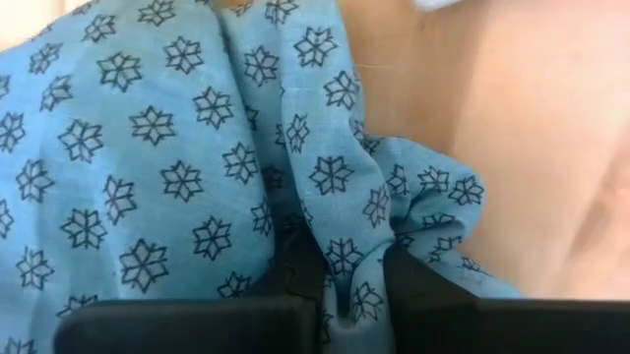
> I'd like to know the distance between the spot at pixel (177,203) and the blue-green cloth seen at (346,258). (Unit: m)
0.047
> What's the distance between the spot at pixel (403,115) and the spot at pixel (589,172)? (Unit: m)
0.056
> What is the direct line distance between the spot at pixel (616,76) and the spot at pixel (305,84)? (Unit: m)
0.082
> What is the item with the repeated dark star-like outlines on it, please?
A blue patterned cloth
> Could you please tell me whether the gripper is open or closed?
The gripper looks nearly closed, with its jaws pinching what is between them.
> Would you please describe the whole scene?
A blue cloth printed with dark snowflake-like or floral shapes fills the left and middle of the view, bunched and folded between two black gripper jaws at the bottom. Behind it is a light tan, slightly blurry surface, with a bit of something white at the top edge.
